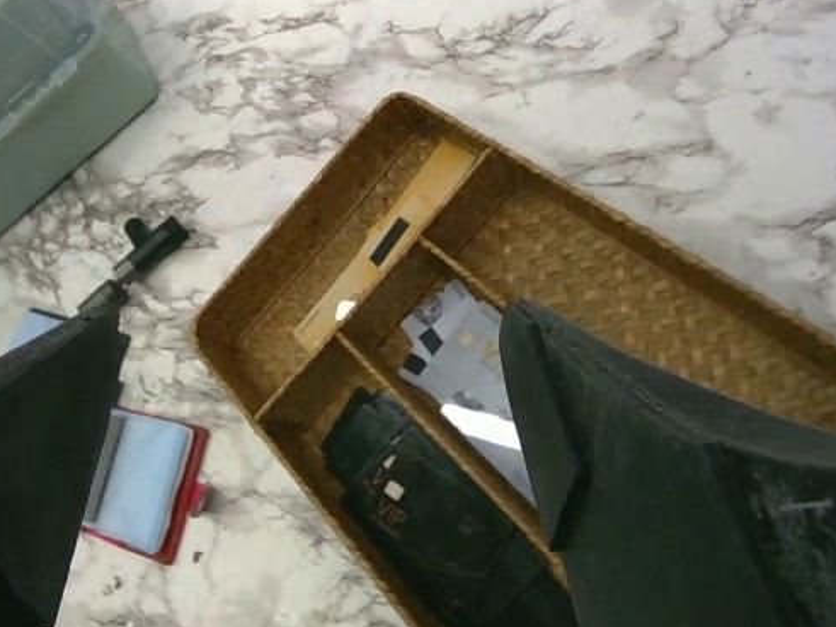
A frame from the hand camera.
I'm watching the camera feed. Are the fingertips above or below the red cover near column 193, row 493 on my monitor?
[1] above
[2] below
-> [1] above
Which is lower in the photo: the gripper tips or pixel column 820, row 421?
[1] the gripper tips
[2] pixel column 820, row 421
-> [2] pixel column 820, row 421
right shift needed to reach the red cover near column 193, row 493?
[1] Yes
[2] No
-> [2] No
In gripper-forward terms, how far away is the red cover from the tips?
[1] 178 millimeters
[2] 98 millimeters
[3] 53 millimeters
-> [2] 98 millimeters
